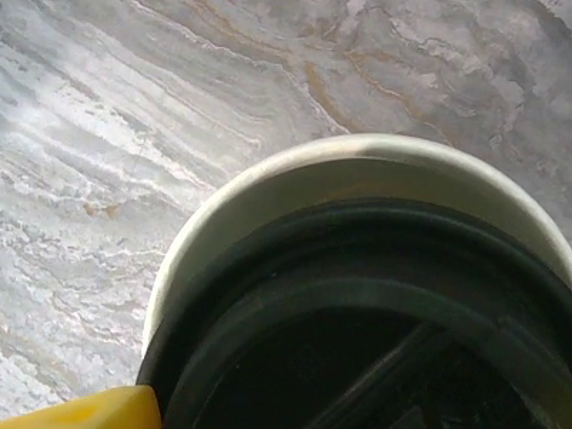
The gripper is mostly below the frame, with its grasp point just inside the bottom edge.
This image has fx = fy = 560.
Question: Give me the in-plane correction for aiming the gripper at the black lid at (x=367, y=399).
Answer: Left: 1 millimeter and up: 9 millimeters

Question: Estimate how far from the lens the black lid at (x=367, y=399) is.
(a) 83 millimeters
(b) 47 millimeters
Answer: (a)

